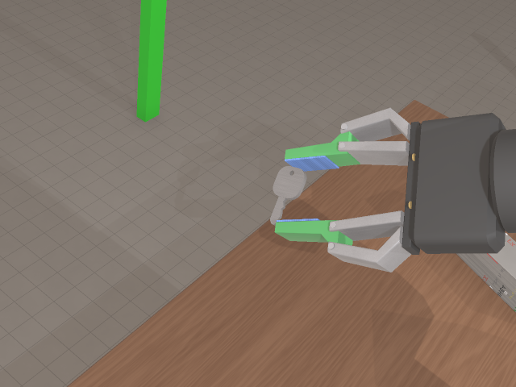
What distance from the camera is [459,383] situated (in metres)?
0.663

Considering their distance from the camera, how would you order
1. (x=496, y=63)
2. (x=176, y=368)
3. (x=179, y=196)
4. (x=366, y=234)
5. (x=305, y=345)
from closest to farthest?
(x=366, y=234) < (x=176, y=368) < (x=305, y=345) < (x=179, y=196) < (x=496, y=63)

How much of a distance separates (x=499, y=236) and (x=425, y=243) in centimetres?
4.5

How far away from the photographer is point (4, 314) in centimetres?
134.6

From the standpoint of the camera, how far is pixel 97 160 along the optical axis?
173.3cm

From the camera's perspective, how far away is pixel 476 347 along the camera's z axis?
700 mm

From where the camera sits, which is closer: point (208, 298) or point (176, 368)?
point (176, 368)

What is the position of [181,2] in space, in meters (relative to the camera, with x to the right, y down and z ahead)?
(-0.284, -0.705, 2.438)

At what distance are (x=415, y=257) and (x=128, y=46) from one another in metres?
1.605

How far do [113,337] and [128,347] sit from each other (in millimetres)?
747

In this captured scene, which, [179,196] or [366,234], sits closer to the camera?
[366,234]

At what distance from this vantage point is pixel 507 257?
2.471 feet

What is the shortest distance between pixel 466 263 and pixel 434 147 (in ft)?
1.288

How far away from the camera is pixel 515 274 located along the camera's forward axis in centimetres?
73.5

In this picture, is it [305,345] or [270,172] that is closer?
[305,345]

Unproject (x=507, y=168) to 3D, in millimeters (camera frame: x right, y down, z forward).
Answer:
(146, -15, 388)

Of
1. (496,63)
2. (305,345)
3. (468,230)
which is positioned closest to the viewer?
(468,230)

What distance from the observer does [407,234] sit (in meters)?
0.433

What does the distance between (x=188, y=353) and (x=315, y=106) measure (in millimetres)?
1518

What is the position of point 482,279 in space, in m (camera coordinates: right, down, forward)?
(0.262, 0.100, 0.773)

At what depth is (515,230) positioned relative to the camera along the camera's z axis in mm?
405

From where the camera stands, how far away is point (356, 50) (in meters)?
2.376

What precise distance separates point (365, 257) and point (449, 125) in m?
0.103
